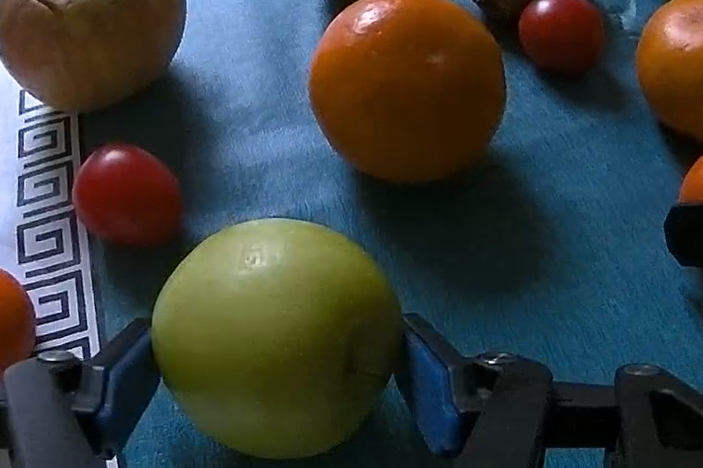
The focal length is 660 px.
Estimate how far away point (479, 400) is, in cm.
9.6
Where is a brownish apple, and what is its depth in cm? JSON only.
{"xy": [91, 3], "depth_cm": 20.8}
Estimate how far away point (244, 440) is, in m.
0.13
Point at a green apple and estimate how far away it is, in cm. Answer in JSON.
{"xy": [277, 328], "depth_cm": 11.9}
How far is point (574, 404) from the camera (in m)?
0.09
